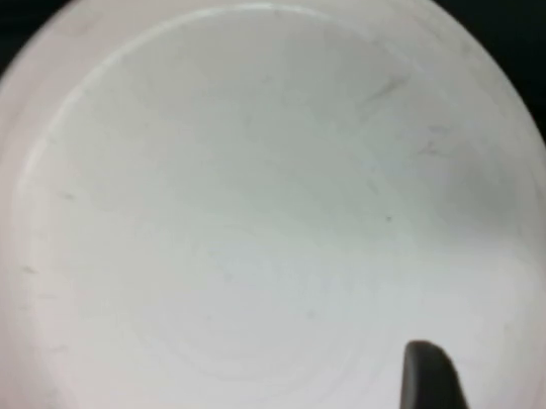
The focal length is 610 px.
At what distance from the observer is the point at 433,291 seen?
0.586 feet

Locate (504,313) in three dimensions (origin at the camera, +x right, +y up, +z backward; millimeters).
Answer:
(65, -31, -172)

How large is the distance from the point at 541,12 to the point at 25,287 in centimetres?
19.2

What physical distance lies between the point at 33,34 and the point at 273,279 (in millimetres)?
126

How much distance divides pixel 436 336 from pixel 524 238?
1.49 inches

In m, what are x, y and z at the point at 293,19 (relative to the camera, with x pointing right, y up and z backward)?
(0.006, 0.057, -0.193)

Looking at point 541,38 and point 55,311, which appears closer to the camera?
point 541,38

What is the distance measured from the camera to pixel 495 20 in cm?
17.5

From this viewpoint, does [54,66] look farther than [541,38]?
Yes

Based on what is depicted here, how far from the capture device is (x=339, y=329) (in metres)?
0.188

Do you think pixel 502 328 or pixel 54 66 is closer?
pixel 502 328

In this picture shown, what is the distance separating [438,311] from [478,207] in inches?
1.28

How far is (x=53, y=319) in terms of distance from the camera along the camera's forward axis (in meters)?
0.223

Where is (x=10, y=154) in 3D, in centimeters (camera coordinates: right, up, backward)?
(-9.5, 1.8, -22.7)

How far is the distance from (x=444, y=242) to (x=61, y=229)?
133 mm

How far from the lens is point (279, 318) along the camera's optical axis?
0.637 feet

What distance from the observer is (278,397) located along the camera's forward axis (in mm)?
194

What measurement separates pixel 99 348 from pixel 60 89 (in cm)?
9.2

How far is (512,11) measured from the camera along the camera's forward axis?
174 mm

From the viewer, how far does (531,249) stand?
174 mm

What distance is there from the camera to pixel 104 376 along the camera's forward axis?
0.215 meters
